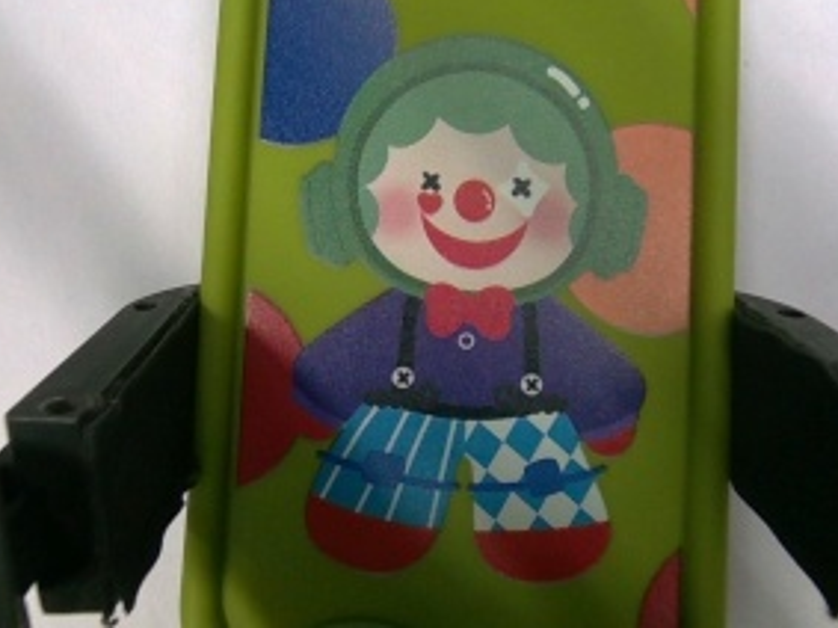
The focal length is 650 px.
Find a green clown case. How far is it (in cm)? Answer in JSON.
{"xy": [466, 259], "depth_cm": 8.2}
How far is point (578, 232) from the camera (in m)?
0.082
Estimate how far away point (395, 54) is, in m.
0.084
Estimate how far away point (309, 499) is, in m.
0.079
